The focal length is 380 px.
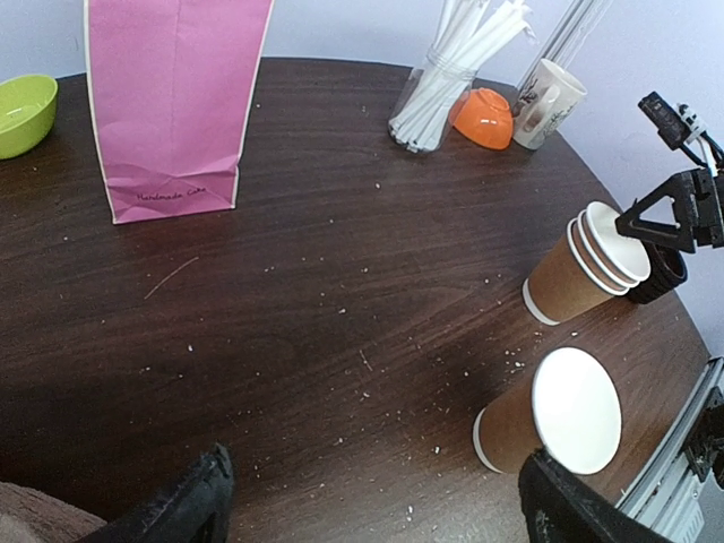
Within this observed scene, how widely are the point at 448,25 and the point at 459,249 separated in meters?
0.238

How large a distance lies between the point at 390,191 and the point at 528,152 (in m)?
0.324

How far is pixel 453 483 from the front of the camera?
254 mm

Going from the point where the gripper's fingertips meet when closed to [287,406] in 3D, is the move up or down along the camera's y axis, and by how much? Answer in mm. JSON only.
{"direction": "down", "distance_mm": 33}

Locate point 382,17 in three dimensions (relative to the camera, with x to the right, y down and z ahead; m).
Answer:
(0.016, -0.428, 0.513)

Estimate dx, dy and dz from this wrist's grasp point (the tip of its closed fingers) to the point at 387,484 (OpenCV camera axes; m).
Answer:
(0.009, 0.089, 0.146)

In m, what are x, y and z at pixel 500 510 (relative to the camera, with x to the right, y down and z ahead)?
(0.101, 0.180, 0.252)

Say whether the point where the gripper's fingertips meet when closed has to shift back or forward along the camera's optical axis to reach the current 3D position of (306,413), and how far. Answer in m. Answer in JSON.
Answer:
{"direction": "forward", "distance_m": 0.156}

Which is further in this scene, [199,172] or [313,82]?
[313,82]

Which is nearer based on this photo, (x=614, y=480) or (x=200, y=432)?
(x=200, y=432)

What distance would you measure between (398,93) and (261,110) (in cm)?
22.9

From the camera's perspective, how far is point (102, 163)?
212mm

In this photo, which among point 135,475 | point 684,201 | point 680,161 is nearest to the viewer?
point 135,475

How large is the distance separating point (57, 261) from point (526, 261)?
0.470 meters

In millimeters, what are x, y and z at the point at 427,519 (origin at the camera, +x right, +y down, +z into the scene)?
(39, 169, 233)

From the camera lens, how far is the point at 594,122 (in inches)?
26.38

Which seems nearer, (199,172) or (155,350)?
(155,350)

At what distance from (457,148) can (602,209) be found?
0.239 m

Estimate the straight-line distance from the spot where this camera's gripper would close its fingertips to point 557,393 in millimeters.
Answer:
168

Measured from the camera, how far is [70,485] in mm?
165

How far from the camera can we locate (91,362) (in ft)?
0.692

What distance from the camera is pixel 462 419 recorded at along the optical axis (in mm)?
286

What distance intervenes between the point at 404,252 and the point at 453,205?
0.107 metres

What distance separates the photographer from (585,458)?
7.66 inches

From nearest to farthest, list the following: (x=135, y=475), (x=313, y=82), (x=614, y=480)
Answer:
(x=135, y=475) < (x=614, y=480) < (x=313, y=82)

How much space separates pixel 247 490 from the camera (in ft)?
0.684

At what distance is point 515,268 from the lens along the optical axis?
0.402 m
